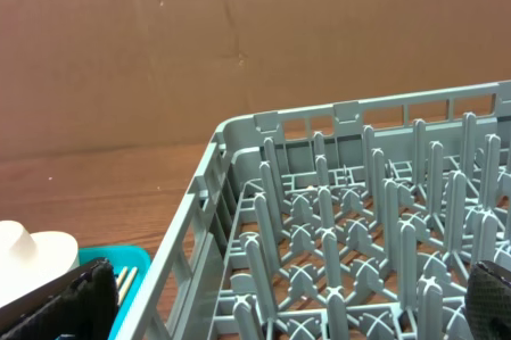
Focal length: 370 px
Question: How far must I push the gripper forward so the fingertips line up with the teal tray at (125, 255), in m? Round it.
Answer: ~0.23 m

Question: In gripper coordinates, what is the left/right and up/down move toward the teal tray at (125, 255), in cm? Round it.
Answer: 17 cm left, then 19 cm down

